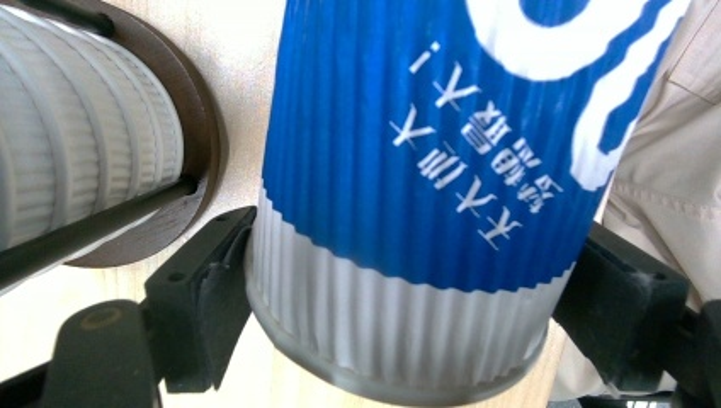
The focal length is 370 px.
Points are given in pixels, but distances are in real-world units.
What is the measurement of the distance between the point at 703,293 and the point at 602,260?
0.247 m

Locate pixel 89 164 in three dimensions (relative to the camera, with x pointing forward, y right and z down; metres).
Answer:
(0.094, -0.069, -0.010)

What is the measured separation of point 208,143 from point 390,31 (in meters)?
0.124

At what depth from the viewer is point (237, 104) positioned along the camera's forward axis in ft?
0.504

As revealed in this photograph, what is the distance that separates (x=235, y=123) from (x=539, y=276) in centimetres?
13.7

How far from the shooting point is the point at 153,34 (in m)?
0.136

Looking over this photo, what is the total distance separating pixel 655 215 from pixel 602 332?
0.234m

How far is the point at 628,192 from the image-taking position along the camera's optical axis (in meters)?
0.255

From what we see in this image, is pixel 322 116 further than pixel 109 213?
No

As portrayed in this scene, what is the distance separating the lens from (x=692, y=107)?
0.768 ft

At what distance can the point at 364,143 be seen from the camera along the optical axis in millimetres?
44

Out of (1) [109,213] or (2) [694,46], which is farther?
(2) [694,46]

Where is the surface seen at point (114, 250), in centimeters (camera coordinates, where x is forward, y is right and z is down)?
(15.6, -10.5, 2.0)

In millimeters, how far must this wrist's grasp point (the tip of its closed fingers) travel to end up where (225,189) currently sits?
84

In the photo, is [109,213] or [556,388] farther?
[556,388]

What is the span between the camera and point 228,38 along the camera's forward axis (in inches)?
5.84

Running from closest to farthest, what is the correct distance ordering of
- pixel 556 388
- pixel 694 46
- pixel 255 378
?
1. pixel 255 378
2. pixel 694 46
3. pixel 556 388

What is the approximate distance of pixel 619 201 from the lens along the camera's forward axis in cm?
26.0

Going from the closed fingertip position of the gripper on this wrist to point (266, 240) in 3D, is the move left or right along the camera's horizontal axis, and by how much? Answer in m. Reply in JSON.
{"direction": "left", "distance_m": 0.025}

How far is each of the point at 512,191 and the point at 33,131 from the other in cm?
9.5

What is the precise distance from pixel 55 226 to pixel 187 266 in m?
0.047

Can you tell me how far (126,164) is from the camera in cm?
10.9

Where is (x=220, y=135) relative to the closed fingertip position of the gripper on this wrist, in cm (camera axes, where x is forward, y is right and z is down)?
(4.2, -6.9, -3.7)

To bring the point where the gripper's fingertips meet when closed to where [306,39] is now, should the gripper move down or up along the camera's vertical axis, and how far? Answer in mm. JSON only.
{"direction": "up", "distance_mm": 28}

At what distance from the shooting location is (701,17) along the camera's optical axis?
0.222m

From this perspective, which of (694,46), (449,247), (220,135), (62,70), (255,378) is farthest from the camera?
(694,46)

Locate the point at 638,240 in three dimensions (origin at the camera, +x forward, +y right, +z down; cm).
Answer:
(25.2, 19.1, 2.5)
